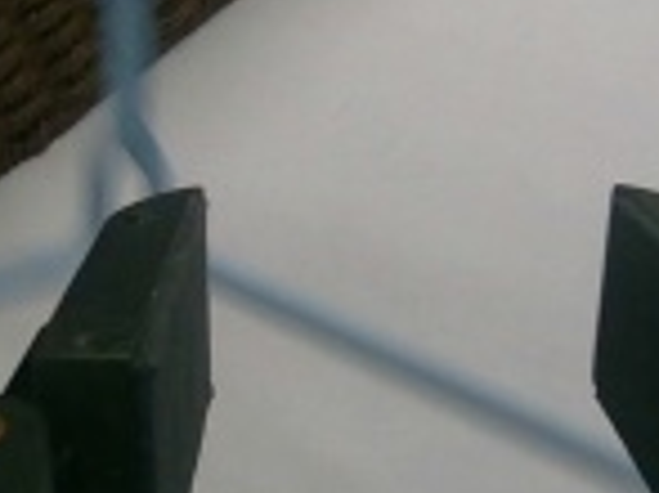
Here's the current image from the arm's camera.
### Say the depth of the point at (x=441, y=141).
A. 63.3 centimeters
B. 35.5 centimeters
B

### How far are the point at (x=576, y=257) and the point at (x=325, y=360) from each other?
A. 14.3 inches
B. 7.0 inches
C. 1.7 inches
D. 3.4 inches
D

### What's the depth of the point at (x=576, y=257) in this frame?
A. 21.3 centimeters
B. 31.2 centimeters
B

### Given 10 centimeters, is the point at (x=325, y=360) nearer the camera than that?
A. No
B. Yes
A

